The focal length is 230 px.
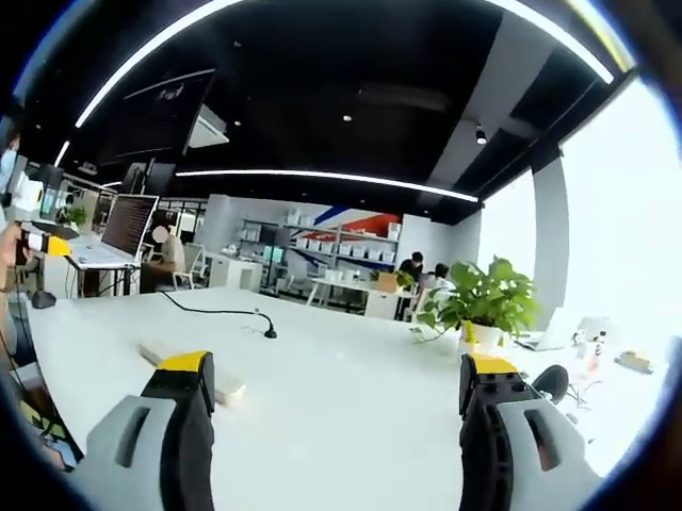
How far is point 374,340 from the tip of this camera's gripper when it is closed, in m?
0.685

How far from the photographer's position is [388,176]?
4.117 meters

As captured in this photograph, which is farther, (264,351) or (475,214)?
(475,214)

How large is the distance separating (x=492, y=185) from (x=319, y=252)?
397.8cm

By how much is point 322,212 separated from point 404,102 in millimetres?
3680

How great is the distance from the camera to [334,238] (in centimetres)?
529.3

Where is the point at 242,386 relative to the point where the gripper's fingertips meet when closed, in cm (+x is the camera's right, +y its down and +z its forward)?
(-16.3, 15.4, 15.9)

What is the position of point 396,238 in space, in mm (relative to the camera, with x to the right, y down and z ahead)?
(1363, -368, 5121)

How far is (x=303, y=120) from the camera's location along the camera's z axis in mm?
2752

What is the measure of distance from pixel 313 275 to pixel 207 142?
3.554m

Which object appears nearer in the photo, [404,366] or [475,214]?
[404,366]

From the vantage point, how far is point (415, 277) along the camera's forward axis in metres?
3.427

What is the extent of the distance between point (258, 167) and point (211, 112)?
2.006 metres

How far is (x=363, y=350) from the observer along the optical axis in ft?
2.089

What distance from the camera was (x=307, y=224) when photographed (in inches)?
216.27

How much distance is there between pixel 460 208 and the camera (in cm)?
442.4

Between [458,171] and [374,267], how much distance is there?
281.3cm

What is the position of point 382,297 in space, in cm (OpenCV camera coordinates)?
(57.3, 56.5, 288.7)

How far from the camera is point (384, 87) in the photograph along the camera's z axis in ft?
6.275

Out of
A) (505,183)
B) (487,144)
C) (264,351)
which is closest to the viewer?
(264,351)

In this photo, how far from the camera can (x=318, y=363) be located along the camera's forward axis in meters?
0.495

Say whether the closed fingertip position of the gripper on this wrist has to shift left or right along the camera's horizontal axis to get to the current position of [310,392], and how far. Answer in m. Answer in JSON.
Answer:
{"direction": "left", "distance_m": 0.063}

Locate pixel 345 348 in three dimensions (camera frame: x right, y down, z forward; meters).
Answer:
(0.022, 0.282, 0.633)

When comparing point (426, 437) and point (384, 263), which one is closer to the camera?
point (426, 437)

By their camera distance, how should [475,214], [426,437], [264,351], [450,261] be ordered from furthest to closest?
1. [450,261]
2. [475,214]
3. [264,351]
4. [426,437]

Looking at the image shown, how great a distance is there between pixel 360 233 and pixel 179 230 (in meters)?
5.122

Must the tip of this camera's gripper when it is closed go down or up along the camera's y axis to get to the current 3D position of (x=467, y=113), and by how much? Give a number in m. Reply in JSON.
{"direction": "up", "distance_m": 1.528}
